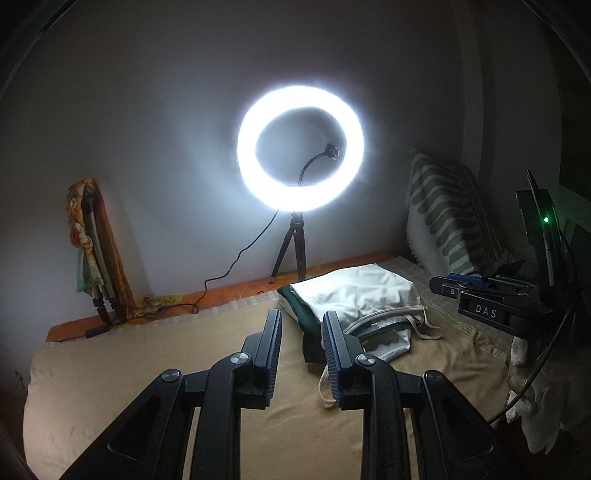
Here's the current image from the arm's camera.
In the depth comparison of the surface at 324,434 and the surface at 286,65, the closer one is the surface at 324,434.
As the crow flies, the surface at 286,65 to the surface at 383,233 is 64.9 cm.
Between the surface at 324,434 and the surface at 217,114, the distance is 61.7 cm.
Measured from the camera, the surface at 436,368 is 33.4 cm away.
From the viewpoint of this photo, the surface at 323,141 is 49.4 cm away.
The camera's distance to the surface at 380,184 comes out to 69.7 cm.
